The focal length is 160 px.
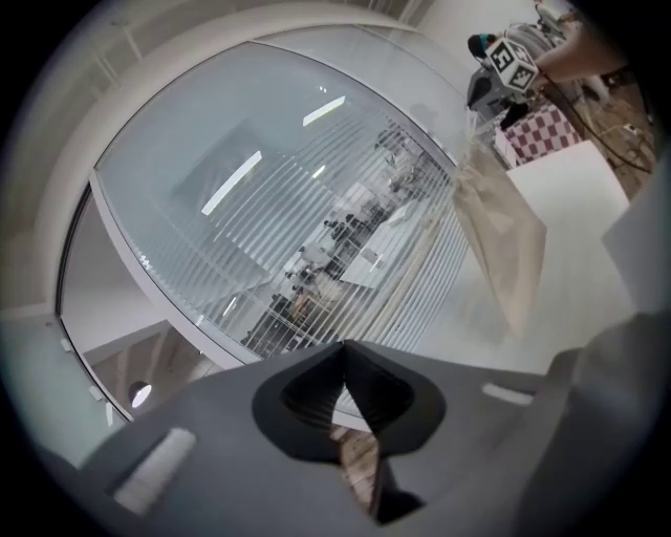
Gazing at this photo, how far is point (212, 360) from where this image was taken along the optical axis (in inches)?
12.57

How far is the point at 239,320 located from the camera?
36.9 centimetres

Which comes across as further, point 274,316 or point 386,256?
point 386,256

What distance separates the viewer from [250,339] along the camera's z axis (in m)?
0.371

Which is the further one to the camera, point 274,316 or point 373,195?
point 373,195

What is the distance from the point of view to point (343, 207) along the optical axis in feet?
1.477

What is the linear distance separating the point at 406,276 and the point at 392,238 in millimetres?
129

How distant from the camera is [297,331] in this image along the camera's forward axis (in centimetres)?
40.4

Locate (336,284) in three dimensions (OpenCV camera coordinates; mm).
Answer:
(1, 46, 436)

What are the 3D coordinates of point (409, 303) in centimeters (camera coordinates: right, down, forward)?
(23.9, 11.5, 48.1)

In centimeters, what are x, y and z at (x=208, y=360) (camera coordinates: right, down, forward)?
(-36.1, 26.1, 33.7)

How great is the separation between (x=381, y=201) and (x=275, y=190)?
0.325 metres

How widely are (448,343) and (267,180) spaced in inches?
27.71

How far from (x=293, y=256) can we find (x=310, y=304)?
0.454 feet

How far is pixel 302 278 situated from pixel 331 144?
17.52 inches

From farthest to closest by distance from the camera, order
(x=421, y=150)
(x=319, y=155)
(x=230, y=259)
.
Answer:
1. (x=421, y=150)
2. (x=319, y=155)
3. (x=230, y=259)

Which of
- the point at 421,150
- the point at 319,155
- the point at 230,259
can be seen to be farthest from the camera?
the point at 421,150

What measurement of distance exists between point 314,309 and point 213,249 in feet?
1.047

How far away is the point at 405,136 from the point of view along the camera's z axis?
0.503 meters

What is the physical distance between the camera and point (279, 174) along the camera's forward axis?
408mm

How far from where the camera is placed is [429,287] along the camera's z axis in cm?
49.8

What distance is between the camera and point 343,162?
453 mm

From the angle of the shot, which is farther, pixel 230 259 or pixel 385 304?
pixel 385 304
